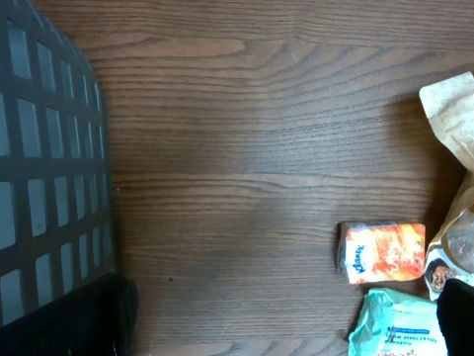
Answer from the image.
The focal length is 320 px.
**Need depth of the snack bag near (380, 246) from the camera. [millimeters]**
approx. 290 mm

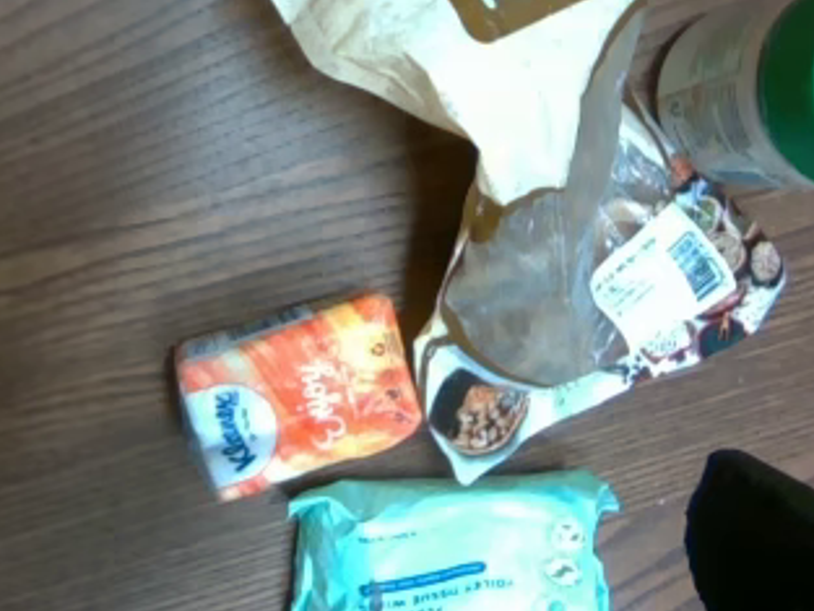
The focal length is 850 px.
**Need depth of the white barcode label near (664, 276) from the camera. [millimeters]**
approx. 294 mm

